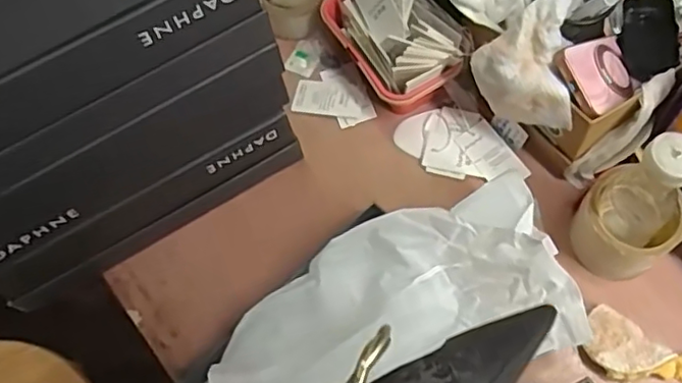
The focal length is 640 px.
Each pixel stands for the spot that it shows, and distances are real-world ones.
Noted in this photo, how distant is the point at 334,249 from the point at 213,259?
0.455 ft

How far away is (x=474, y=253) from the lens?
0.561 m

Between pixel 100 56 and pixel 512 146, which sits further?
pixel 512 146

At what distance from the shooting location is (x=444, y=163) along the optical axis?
0.671 metres

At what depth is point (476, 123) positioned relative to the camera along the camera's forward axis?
0.677m

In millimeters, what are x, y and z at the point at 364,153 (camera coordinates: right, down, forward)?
(27, -42, 696)

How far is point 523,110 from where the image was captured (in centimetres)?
59.2

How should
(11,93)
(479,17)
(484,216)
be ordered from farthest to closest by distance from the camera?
(479,17)
(484,216)
(11,93)

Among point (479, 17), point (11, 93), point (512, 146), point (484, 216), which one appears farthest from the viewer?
point (512, 146)

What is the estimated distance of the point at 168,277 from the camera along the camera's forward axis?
0.650m

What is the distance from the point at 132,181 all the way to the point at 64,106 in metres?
0.124

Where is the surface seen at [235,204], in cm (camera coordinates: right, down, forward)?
(-10.7, 1.2, 68.6)

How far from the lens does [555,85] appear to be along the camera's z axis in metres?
0.568

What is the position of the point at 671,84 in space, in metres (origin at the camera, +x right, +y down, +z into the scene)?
(0.309, -0.100, 0.563)

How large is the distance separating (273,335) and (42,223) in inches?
8.36

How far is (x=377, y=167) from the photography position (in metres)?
0.685

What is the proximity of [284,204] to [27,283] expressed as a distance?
0.241 meters

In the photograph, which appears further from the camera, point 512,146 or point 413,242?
point 512,146

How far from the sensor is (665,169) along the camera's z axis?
0.453 metres

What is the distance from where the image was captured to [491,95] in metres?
0.610

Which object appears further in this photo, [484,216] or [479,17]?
[479,17]

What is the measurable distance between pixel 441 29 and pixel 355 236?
0.772 feet

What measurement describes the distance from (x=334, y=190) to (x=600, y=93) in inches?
11.32
